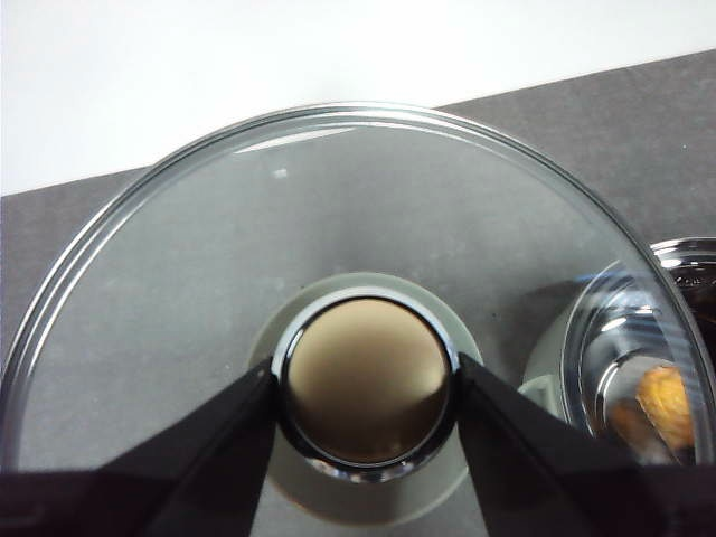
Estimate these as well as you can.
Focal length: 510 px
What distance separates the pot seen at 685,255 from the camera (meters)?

~0.419 m

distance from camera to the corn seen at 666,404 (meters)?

~0.389 m

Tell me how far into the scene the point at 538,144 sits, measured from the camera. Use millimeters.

~621 mm

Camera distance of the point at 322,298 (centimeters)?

~11.9 cm

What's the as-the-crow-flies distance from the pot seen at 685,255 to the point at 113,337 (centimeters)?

~55.1 cm

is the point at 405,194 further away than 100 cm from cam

No

